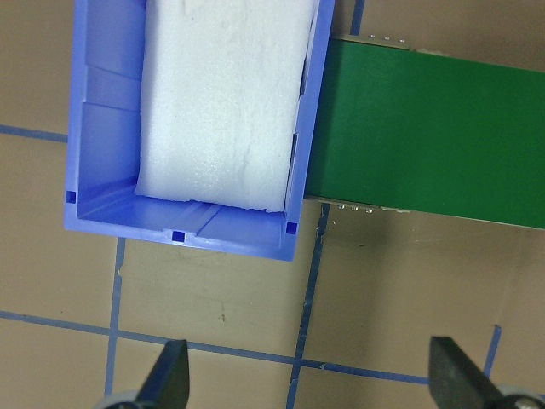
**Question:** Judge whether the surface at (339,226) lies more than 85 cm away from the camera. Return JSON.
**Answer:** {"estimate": false}

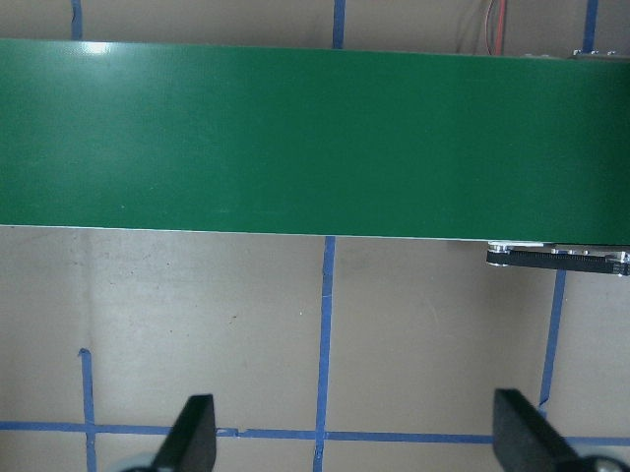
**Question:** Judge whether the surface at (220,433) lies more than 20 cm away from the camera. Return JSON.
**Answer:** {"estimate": true}

